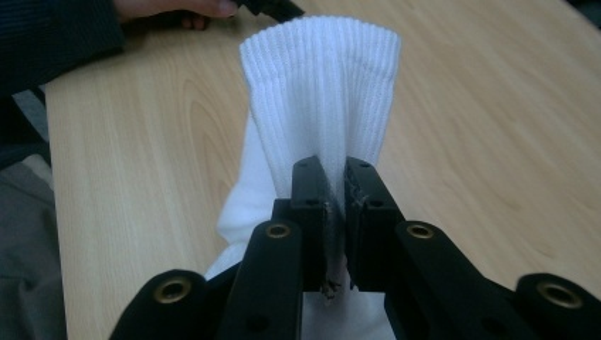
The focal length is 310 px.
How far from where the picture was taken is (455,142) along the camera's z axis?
0.29 m

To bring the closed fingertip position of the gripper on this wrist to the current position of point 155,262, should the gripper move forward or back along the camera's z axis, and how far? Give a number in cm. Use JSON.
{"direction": "forward", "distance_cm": 11.5}

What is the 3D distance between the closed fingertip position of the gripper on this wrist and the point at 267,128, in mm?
31

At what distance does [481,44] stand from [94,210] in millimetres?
425

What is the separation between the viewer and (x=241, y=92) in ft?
0.99

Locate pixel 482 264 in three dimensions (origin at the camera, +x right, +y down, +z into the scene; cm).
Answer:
(14.4, 7.5, 24.1)

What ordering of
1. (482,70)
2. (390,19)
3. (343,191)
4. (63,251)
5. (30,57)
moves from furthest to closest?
(390,19)
(482,70)
(30,57)
(63,251)
(343,191)

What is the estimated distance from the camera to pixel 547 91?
0.33 metres

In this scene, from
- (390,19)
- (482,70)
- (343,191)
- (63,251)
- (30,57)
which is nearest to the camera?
(343,191)

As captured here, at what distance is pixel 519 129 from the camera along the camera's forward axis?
30.1cm

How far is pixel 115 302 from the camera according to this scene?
214 mm

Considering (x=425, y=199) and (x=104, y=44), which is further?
(x=104, y=44)

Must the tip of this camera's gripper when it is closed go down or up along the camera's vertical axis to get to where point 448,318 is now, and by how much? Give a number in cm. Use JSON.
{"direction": "down", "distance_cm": 1.7}

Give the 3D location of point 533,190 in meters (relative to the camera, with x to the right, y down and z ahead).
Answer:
(0.208, 0.019, 0.272)

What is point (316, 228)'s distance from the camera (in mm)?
78

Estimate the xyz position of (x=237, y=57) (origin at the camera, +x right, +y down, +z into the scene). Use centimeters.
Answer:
(-6.5, -11.7, 32.0)

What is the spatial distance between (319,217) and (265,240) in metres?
0.02

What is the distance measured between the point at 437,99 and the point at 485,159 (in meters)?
0.07

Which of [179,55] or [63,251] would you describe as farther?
[179,55]

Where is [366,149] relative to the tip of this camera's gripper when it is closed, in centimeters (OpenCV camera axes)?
(1.9, -1.5, 1.5)

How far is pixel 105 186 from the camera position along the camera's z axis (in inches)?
9.90

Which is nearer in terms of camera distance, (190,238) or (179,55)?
(190,238)

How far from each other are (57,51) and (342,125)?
30.3 centimetres

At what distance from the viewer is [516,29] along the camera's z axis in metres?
0.37

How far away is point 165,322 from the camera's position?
0.166 feet

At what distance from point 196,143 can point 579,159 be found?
1.170ft

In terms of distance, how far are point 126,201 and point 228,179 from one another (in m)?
0.08
